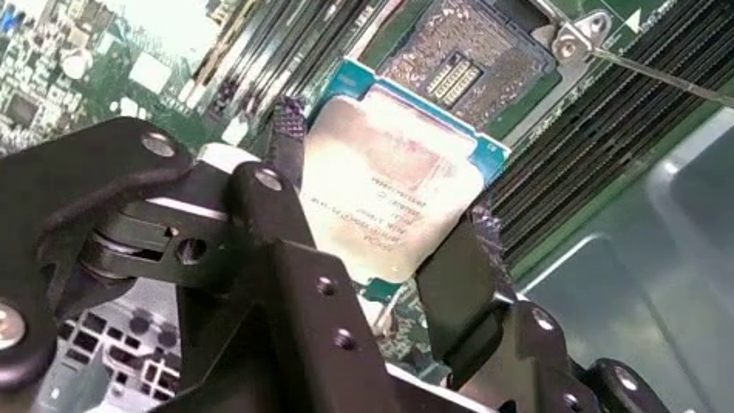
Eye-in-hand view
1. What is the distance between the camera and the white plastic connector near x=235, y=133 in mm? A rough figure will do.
231 mm
